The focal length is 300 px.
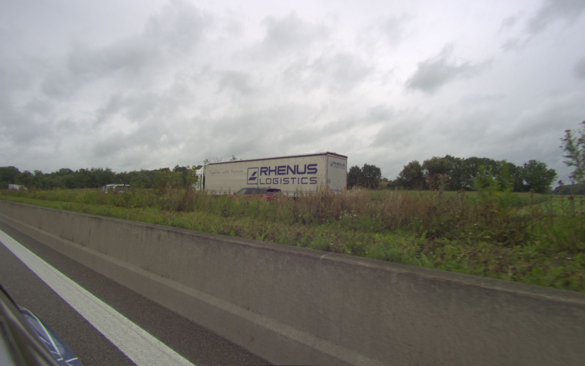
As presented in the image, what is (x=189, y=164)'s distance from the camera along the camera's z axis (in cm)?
704

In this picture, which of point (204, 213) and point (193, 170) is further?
point (193, 170)

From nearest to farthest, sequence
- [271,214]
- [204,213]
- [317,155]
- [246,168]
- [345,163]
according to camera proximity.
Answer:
[271,214] → [204,213] → [345,163] → [317,155] → [246,168]

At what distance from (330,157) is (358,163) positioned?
198 centimetres

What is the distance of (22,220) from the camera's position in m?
10.8

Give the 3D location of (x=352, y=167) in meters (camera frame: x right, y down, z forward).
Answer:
(4.04, -0.89, 18.87)

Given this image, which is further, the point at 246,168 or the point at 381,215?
the point at 246,168

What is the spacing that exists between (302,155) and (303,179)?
1598 mm

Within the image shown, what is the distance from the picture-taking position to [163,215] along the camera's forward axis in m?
6.56

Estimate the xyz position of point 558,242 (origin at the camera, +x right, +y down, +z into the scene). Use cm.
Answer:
(246, 54, 276)

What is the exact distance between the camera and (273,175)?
73.4ft

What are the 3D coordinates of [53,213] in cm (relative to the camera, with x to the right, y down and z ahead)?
(-618, 82, 801)

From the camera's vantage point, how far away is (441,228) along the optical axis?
3.41 metres

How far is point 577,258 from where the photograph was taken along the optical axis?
2.16 m

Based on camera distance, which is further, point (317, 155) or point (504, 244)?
point (317, 155)

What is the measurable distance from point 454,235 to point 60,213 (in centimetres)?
854

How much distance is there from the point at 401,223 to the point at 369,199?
0.76 m

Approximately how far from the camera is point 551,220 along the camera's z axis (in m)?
3.10

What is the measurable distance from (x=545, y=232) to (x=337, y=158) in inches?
623

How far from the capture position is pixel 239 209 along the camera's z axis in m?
6.02

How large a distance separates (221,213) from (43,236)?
556cm

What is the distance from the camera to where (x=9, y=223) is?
1201cm

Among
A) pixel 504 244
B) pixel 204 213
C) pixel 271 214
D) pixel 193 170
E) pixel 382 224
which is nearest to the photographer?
pixel 504 244
